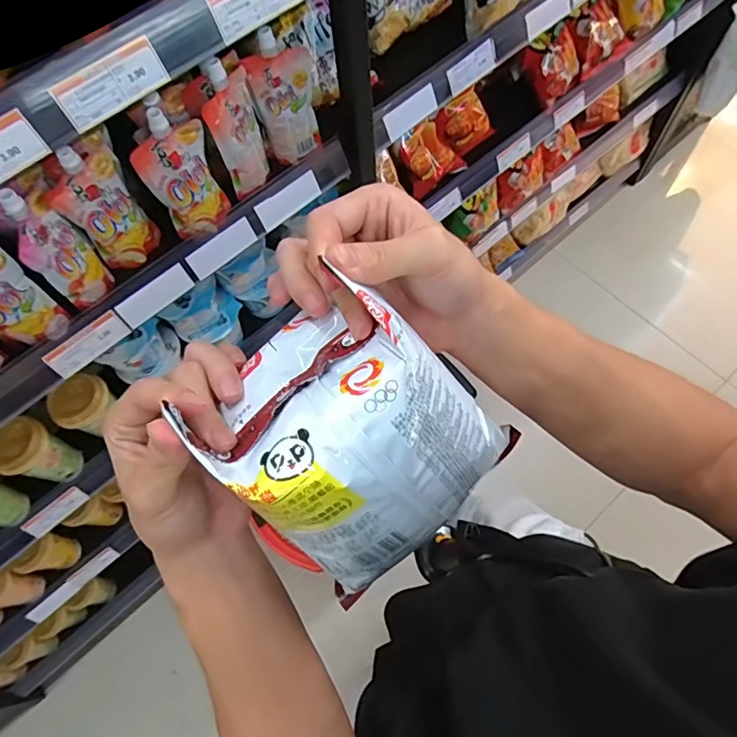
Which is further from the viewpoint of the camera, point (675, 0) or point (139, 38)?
point (675, 0)

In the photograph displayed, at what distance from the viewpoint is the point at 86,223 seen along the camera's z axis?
58.0 cm

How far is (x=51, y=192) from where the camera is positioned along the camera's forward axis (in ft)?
1.777

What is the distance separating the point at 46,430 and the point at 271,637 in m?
0.576

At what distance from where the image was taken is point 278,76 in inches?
23.70

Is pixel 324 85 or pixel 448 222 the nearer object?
pixel 324 85

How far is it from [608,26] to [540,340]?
105.3 centimetres

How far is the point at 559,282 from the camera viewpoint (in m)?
1.603

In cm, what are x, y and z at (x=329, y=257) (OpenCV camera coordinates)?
(-1.8, -5.1, 23.8)

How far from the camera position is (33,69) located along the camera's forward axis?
41.8 cm

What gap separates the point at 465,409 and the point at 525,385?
0.057 metres

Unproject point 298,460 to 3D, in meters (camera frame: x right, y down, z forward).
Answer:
(-0.032, 0.042, 0.235)

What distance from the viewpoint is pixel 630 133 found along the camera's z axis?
4.875 ft

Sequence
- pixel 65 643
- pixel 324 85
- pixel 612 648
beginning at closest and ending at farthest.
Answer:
pixel 612 648 → pixel 324 85 → pixel 65 643

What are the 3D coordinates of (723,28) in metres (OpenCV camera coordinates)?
(0.841, -0.806, 1.234)

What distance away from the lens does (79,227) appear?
0.590 meters

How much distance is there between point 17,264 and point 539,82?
3.171 feet

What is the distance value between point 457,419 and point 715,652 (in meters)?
0.149

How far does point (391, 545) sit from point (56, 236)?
496 mm

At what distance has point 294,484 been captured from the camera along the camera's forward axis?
0.232 m

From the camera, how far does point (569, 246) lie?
194.3 cm

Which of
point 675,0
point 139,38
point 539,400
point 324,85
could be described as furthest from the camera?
point 675,0

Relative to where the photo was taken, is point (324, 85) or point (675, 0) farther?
point (675, 0)
